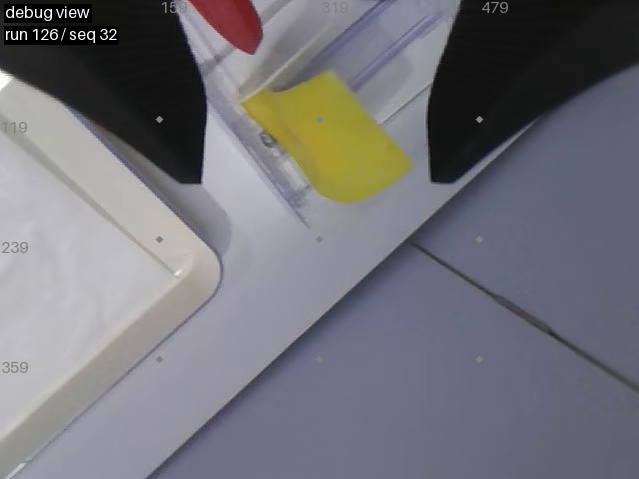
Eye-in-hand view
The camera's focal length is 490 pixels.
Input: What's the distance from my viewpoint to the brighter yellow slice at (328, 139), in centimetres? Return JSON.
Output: {"estimate_cm": 25.9}
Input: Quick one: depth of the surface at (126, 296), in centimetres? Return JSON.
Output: {"estimate_cm": 31.5}
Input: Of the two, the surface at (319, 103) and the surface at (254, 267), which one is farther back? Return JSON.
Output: {"estimate": "surface at (254, 267)"}
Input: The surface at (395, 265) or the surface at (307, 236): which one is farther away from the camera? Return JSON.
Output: {"estimate": "surface at (395, 265)"}
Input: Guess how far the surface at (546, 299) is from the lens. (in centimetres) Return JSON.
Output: {"estimate_cm": 33.3}
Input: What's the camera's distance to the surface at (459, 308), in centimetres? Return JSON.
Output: {"estimate_cm": 36.3}
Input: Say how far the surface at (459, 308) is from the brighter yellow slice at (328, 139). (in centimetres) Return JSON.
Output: {"estimate_cm": 17.5}
